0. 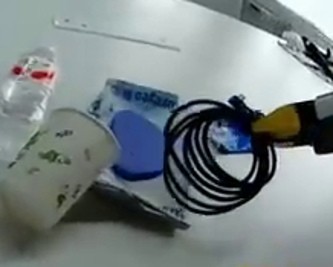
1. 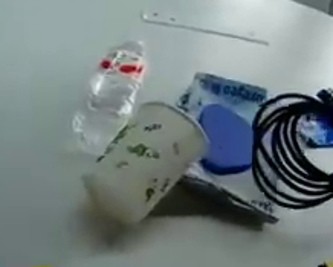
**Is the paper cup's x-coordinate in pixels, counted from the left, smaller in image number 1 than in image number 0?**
no

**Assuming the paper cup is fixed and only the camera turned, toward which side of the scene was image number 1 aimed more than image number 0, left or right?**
left

